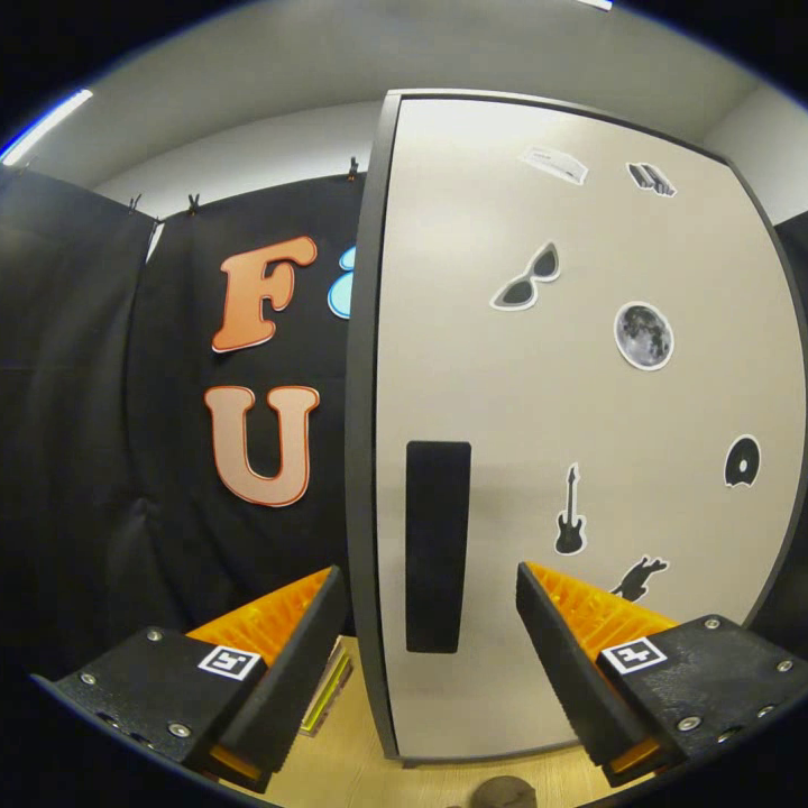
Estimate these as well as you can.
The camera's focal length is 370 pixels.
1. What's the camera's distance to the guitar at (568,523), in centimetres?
About 19.7 centimetres.
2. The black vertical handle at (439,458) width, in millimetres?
About 30 millimetres.
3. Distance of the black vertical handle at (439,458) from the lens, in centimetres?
About 17.0 centimetres.
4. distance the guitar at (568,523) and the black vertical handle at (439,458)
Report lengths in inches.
About 3.8 inches.
